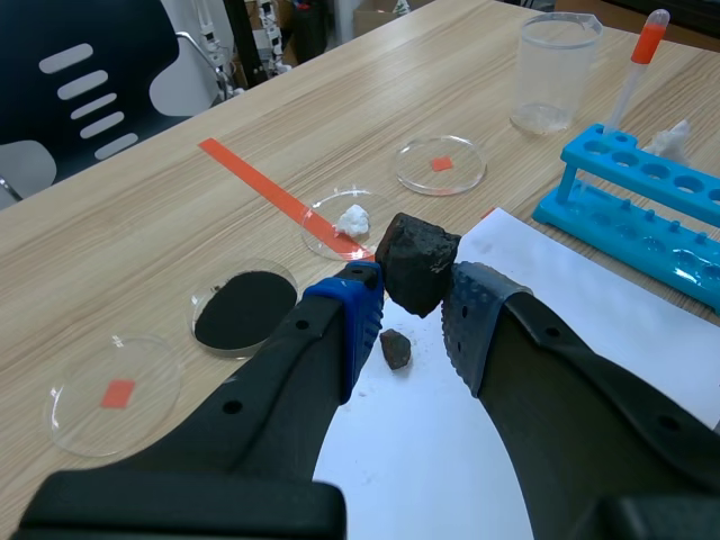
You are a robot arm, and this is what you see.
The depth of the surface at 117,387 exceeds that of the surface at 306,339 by 0.210 m.
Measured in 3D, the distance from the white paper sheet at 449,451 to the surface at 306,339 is 0.197 m.
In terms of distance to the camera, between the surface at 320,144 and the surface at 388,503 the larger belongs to the surface at 320,144.
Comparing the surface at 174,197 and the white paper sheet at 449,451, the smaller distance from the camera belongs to the white paper sheet at 449,451.
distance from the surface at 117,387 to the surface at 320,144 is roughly 0.308 m
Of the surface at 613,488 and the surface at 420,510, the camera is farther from the surface at 420,510.
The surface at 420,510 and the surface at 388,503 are 0.018 m apart.
